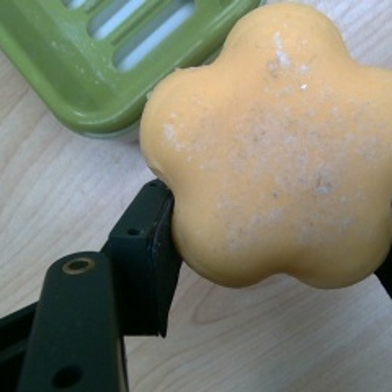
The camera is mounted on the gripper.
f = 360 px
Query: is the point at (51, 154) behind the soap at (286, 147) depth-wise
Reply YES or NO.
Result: YES.
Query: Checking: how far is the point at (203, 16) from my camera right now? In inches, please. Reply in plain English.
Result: The estimated depth of the point at (203, 16) from the camera is 6.0 in.
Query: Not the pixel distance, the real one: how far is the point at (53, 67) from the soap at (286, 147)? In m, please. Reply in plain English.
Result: The point at (53, 67) and the soap at (286, 147) sit about 0.112 m from each other.
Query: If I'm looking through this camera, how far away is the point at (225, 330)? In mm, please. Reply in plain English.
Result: In this image, the depth of the point at (225, 330) is roughly 161 mm.
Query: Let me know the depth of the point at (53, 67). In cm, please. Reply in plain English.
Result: In this image, the depth of the point at (53, 67) is roughly 14.4 cm.
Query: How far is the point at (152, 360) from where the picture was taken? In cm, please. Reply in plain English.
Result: From the lens, the point at (152, 360) is about 16.8 cm away.
